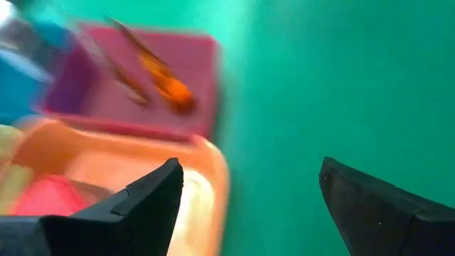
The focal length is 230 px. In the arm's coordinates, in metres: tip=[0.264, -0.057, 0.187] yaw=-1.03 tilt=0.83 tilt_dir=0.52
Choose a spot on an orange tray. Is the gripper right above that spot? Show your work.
Orange tray: pixel (114, 177)
Spot straight below the gripper: (235, 216)
Gap right in the image ≈ -0.146 m
Gap up in the image ≈ 0.044 m
Image right, in the arm's axes = (cos(yaw), sin(yaw)) = (cos(-1.03), sin(-1.03)) = (0.515, -0.857)
Image up, in the arm's axes = (-sin(yaw), cos(yaw)) = (0.857, 0.515)
Move = gap right · image right + gap up · image up = -0.146 · (0.515, -0.857) + 0.044 · (0.857, 0.515) = (-0.037, 0.148) m
New position = tip + move = (0.264, -0.057) + (-0.037, 0.148) = (0.227, 0.091) m
Distance to move = √((-0.037)² + 0.148²) = 0.153 m
Lined up (within 0.02 m)? 0.153 ≥ 0.02, so no
